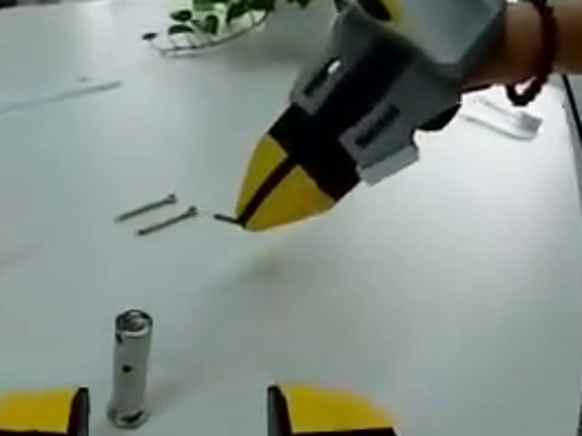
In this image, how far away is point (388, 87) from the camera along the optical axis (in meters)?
0.22

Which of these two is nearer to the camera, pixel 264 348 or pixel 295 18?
pixel 264 348

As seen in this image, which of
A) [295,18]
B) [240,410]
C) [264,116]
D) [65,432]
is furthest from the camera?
[295,18]

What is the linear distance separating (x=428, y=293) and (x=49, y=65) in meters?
0.55

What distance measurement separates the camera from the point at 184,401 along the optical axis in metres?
0.20

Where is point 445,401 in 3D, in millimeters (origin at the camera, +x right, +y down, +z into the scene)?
(92, 102, 242)

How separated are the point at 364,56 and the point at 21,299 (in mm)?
223

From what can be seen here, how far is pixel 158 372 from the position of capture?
0.696 feet

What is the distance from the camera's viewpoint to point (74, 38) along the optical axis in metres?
0.70

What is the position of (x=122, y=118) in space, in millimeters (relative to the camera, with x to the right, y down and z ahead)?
(-170, -103, 451)

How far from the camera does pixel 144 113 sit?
1.547 ft

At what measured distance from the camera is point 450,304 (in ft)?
1.04

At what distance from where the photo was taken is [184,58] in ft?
2.28

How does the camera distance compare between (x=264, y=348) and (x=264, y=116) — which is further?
(x=264, y=116)

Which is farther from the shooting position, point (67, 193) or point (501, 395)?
point (67, 193)

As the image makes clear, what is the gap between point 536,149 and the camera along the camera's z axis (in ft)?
2.43

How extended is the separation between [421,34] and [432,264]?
0.21 meters

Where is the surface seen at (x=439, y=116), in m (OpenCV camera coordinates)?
(0.074, -0.047, 0.218)

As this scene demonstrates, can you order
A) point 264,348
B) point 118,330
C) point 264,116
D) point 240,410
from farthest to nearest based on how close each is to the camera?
point 264,116
point 264,348
point 240,410
point 118,330

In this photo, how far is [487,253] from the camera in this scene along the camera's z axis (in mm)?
391

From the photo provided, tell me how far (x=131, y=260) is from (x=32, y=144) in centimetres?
17.9

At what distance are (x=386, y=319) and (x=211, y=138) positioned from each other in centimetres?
26.0

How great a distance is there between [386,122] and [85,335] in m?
0.18
